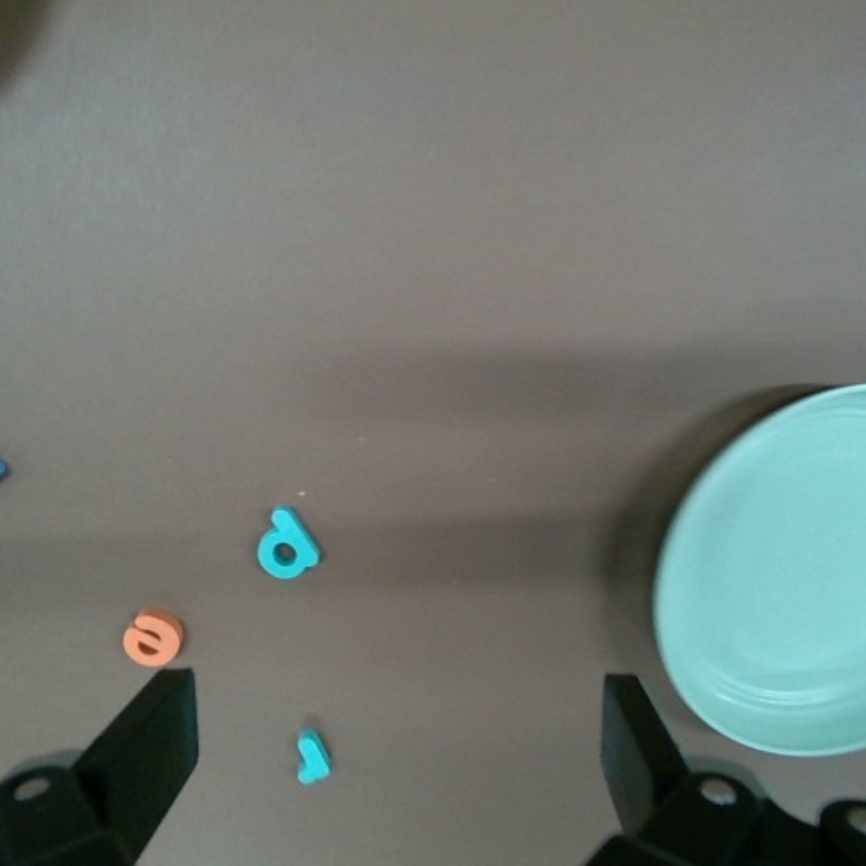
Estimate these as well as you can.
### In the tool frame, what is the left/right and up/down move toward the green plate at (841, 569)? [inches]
8.5 in to the right, 1.3 in down

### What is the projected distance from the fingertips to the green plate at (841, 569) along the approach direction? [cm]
About 19.4 cm

